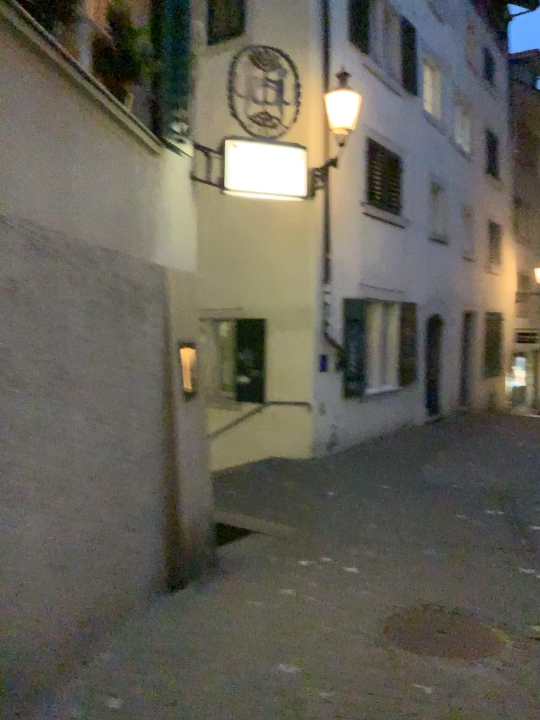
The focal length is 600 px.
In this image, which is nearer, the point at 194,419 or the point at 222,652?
the point at 222,652

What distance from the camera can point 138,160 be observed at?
3.48m

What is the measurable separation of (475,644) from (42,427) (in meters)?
2.62

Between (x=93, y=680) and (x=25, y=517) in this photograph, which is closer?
(x=25, y=517)

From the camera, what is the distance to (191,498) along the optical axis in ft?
14.1

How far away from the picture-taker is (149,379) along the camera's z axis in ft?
12.3

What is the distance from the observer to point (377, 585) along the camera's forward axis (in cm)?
441

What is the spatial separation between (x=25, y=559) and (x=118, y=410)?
109 centimetres

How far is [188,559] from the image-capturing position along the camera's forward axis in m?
4.32

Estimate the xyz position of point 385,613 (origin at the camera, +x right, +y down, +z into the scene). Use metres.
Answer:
(0.73, 1.64, 3.78)

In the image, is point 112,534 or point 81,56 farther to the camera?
point 112,534

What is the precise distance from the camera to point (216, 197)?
4.82 m

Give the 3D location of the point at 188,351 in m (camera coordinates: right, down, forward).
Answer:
(-0.59, 0.00, 4.38)

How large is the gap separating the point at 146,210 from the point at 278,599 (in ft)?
8.61

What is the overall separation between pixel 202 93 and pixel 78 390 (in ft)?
8.27

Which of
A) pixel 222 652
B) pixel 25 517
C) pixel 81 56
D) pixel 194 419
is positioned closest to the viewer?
pixel 25 517

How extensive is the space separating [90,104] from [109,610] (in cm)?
251

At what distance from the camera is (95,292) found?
2967mm

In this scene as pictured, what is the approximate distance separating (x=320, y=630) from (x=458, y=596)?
4.31ft

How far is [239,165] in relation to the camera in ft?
15.9

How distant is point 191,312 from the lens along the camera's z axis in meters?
4.67

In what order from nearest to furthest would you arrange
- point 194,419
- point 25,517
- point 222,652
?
point 25,517
point 222,652
point 194,419

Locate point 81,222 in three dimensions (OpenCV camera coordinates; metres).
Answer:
(-0.87, -0.60, 2.79)
